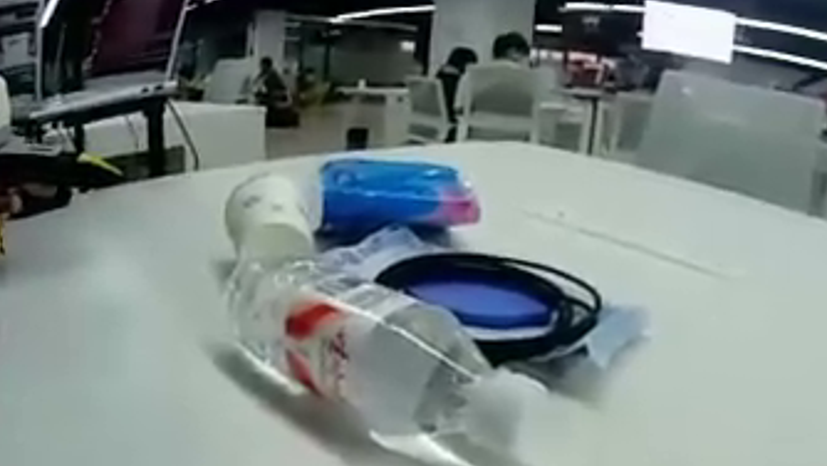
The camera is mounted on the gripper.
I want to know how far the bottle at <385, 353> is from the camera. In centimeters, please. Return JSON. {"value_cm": 20.9}
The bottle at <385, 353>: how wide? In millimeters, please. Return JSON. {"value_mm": 54}
